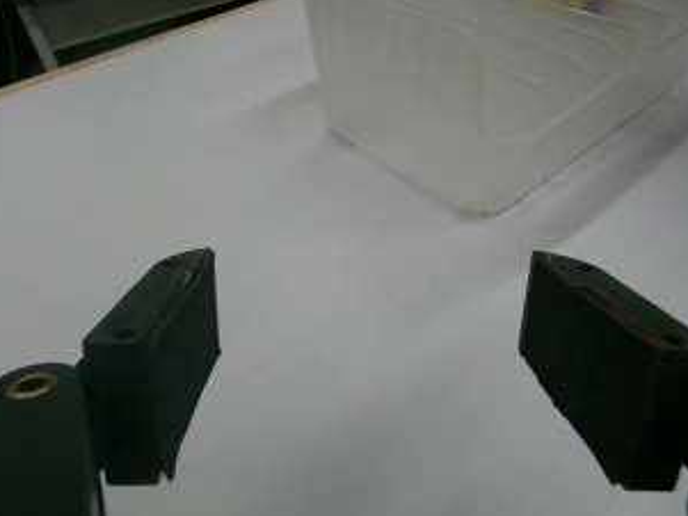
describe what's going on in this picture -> two dark gripper fingers are spread apart over a mostly bare white surface. a translucent plastic container sits near the top right, and a darker area shows past the edge of the surface at the top left.
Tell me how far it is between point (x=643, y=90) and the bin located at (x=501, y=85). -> ~7.8 centimetres
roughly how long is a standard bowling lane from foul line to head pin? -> it's about 60 feet, or a little over 18 metres.
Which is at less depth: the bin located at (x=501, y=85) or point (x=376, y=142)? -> point (x=376, y=142)
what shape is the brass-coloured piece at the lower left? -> it's a round ring with a hole in the middle.
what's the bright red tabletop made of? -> it's not red, it's white, and i can't tell what it's made of
